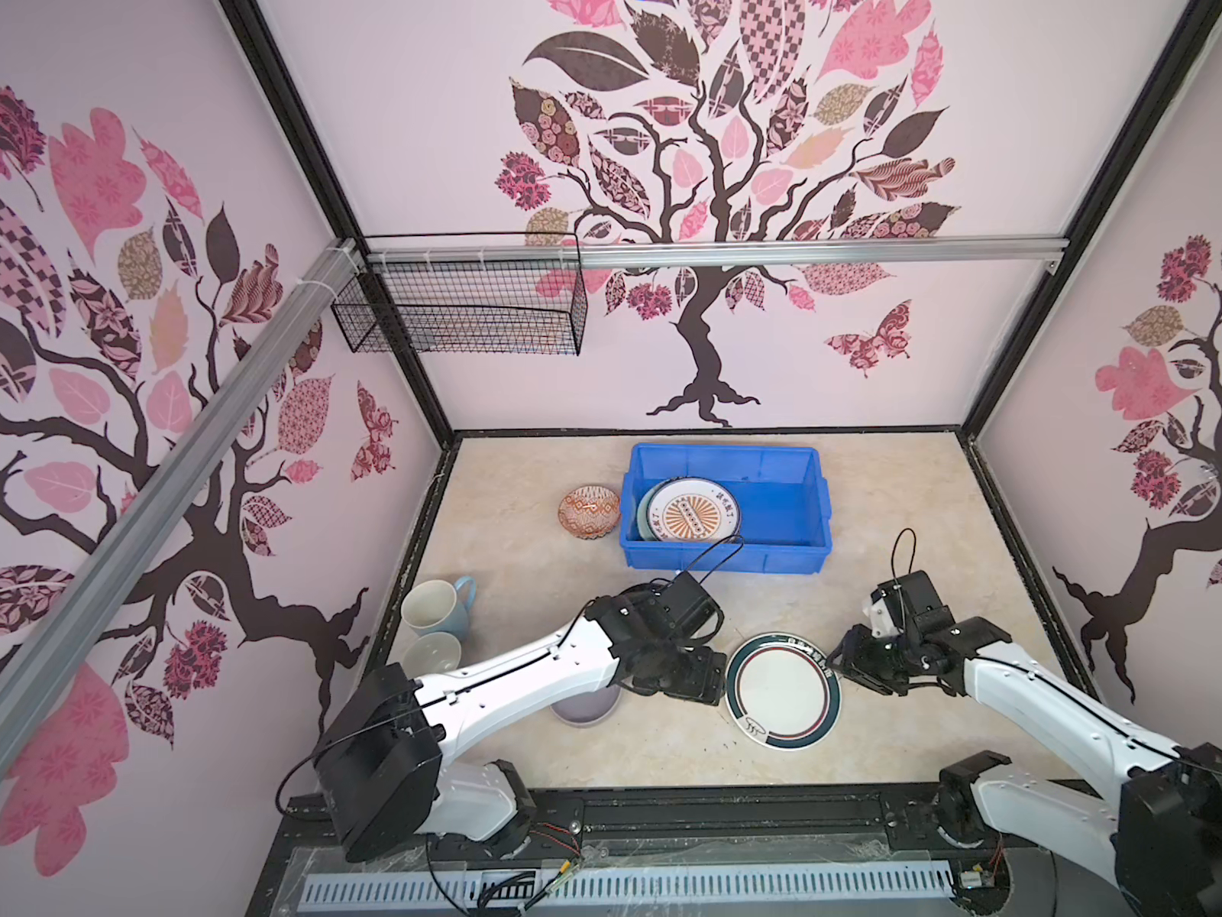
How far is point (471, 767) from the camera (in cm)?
59.5
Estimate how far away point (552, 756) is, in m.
0.820
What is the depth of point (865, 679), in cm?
76.5
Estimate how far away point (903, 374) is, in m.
1.182
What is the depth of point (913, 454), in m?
1.215
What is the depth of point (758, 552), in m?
0.952
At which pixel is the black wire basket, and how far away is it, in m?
(394, 307), 0.993 m
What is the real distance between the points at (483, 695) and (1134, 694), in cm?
95.5
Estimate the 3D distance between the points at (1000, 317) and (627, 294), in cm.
73.1
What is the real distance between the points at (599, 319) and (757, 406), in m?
0.395
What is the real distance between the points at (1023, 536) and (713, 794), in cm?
79.1
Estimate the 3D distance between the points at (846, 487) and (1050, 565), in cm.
39.0
